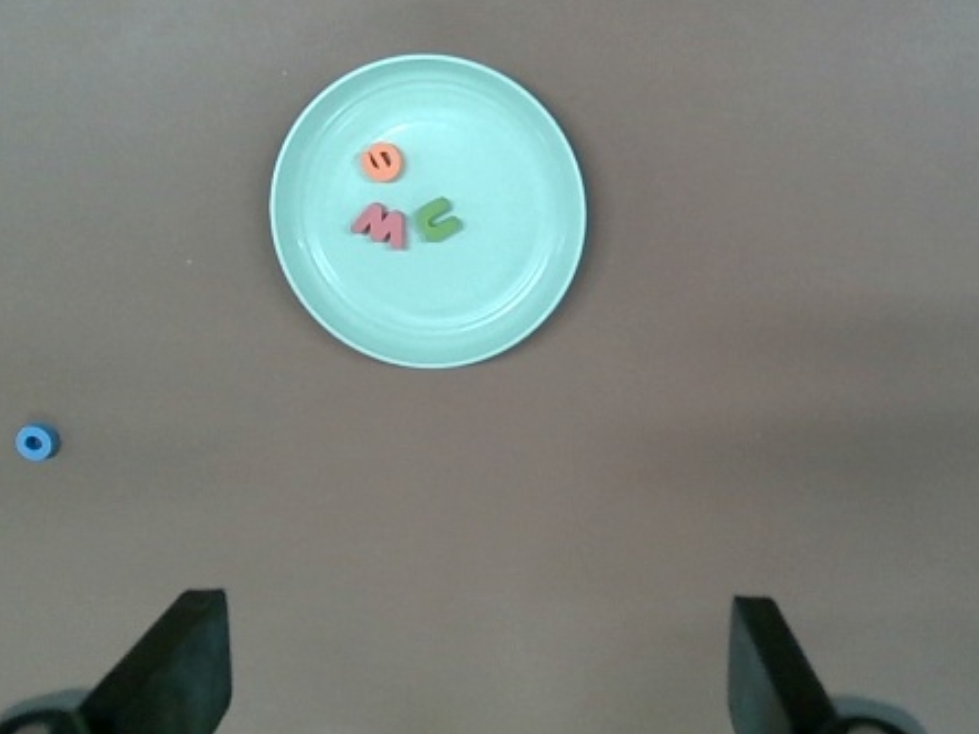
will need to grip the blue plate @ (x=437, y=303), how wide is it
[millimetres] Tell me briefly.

Best guess: 196 mm.

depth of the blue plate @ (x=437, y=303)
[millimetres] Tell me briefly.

Roughly 571 mm from the viewpoint.

